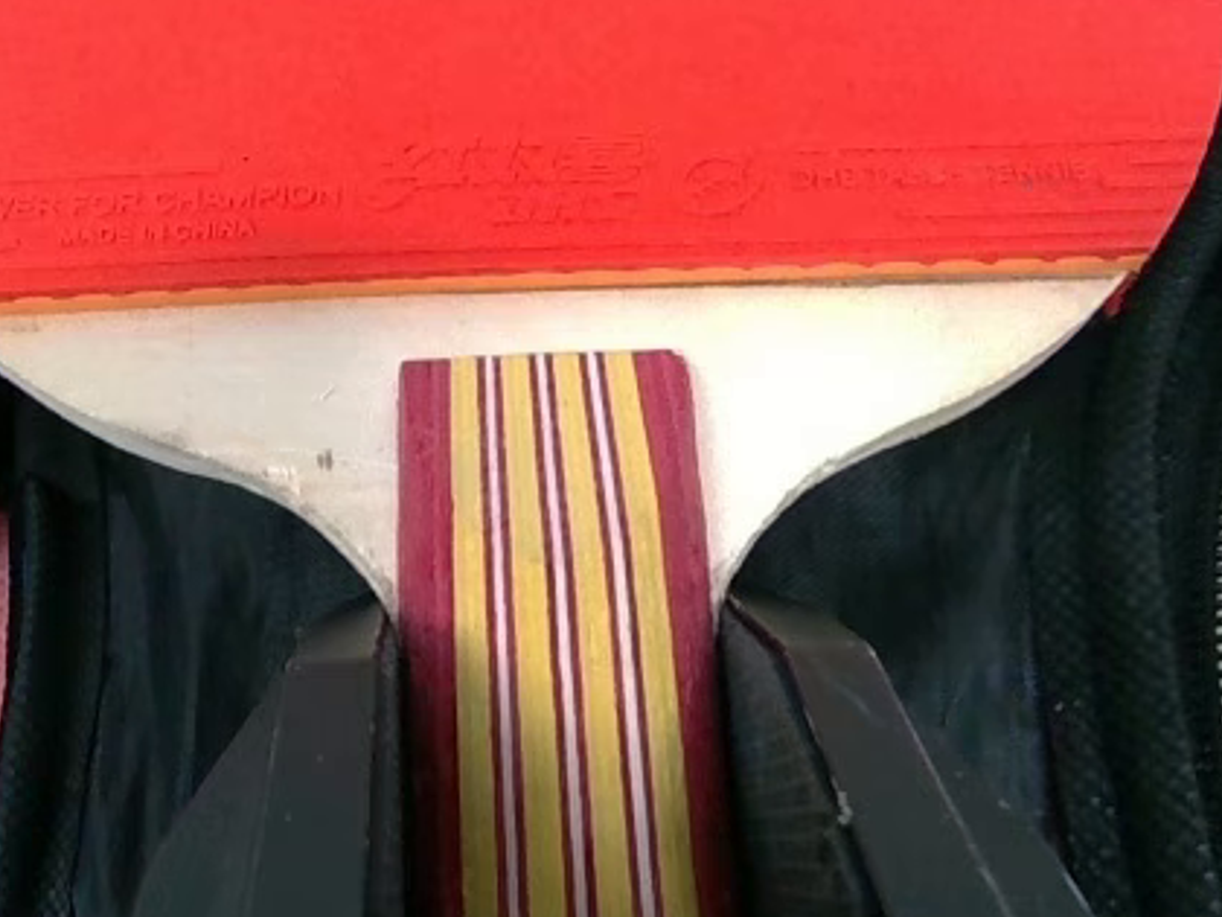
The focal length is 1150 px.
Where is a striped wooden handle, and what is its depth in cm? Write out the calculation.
Location: (571, 866)
Edges: (417, 787), (722, 778)
Size in the image = sqrt((722 - 417)^2 + (787 - 778)^2) = 305 px
Physical size: about 2.2 cm
Distance from the camera = focal length * physical size / size in the image = 1150 * 2.2 / 305 = 8.3 cm
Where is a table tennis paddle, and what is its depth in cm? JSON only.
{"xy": [737, 138], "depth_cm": 10.5}
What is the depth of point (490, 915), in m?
0.078
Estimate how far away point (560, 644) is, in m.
0.086
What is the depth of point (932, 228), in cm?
10.4
